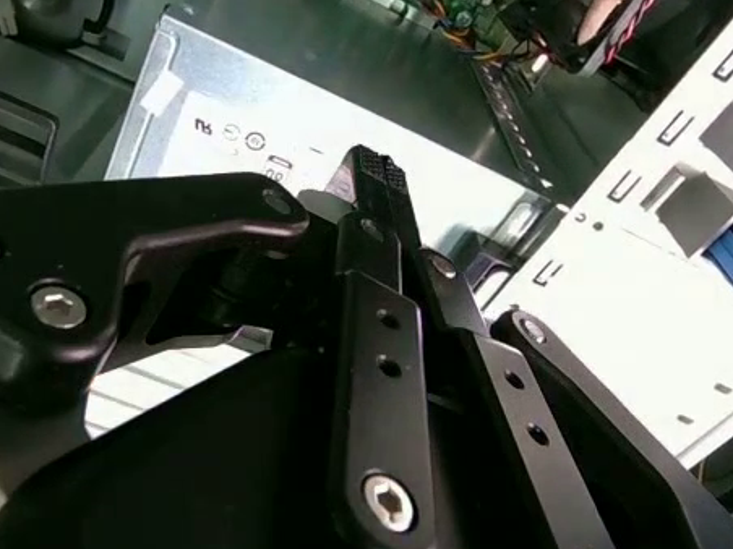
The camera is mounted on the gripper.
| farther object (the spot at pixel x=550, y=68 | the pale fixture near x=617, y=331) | The pale fixture near x=617, y=331 |
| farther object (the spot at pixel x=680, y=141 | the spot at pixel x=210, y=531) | The spot at pixel x=680, y=141 |
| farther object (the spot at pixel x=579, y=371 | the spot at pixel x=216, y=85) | The spot at pixel x=216, y=85 |
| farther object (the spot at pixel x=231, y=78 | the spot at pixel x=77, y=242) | The spot at pixel x=231, y=78 |
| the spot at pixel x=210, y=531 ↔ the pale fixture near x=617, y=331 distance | 45.2 cm |
